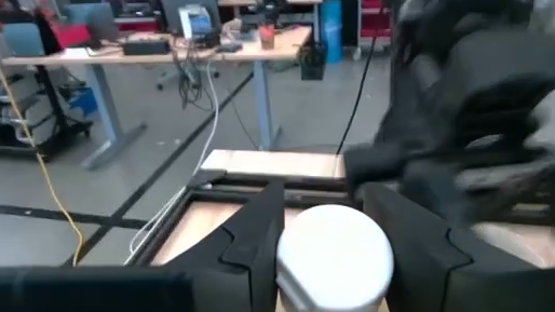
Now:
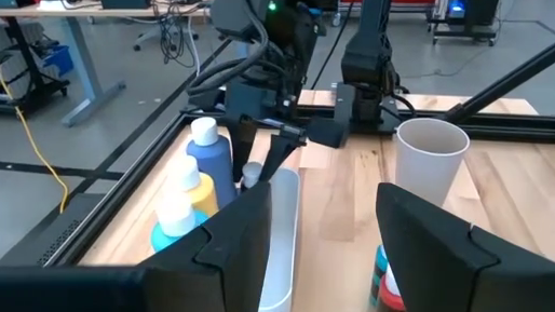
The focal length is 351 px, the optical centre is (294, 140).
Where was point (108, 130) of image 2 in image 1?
[127, 172]
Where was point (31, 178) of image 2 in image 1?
[48, 225]
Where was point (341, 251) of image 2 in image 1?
out of view
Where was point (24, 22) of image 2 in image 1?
[51, 68]
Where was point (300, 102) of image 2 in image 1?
[320, 173]
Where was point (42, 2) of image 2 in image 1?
[68, 50]
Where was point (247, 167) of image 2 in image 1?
hidden
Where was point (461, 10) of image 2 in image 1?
hidden
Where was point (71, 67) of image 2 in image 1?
[95, 108]
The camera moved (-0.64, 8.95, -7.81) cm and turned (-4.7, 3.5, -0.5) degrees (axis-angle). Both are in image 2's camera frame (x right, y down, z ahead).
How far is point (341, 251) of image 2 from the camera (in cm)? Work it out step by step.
Same point in image 1: out of view, so can't triangulate
Depth ≈ 44.1 cm
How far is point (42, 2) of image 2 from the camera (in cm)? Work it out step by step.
Same point in image 1: (68, 50)
Lens distortion: small
Without the rotation = (68, 50) rotated by (4.7, -3.5, 0.5) degrees = (31, 12)
Parallax in x = 31 - 42 = -11 px
Pixels from centre = 31 - 294 = -263 px
Depth = (focal length · move right - pixels from centre · move ahead) / parallax = (351 · (-0.64) - (-263) · (-7.81)) / (-11) = (-224.64 - 2054.03) / (-11) = -2278.67 / (-11) = 207.2 cm
